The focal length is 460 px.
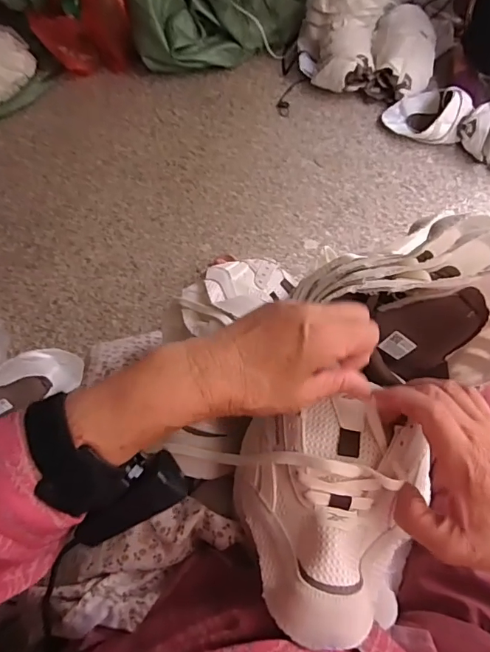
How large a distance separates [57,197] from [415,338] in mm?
1119

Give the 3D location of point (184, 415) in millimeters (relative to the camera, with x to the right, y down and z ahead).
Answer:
(-34, 51, 260)

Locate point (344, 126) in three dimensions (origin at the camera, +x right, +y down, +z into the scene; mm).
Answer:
(281, -555, 1287)

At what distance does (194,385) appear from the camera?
26.2 cm

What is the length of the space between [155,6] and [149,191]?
0.602m

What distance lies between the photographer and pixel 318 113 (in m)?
1.329

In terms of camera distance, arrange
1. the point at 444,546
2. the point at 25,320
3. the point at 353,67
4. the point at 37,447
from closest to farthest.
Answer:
the point at 37,447 < the point at 444,546 < the point at 25,320 < the point at 353,67

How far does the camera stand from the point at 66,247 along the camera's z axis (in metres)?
1.141

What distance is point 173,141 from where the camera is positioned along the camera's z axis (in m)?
1.319

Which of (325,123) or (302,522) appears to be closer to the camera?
(302,522)

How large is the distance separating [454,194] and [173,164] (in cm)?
72.9

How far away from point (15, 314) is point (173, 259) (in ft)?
1.194

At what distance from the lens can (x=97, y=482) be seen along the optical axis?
26.5 centimetres

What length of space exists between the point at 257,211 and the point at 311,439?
91.1 centimetres

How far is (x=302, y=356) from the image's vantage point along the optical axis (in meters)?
0.269

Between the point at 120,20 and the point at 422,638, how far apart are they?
168.3 cm

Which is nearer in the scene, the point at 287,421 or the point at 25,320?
the point at 287,421

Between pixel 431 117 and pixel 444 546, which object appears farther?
pixel 431 117

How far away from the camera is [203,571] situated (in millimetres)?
370

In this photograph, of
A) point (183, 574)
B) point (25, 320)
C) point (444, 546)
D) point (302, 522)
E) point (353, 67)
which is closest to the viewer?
point (444, 546)

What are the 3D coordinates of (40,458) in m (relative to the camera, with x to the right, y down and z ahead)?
(-0.105, 0.069, 0.242)

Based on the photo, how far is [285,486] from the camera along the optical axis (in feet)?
1.054

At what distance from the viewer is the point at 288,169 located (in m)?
1.221
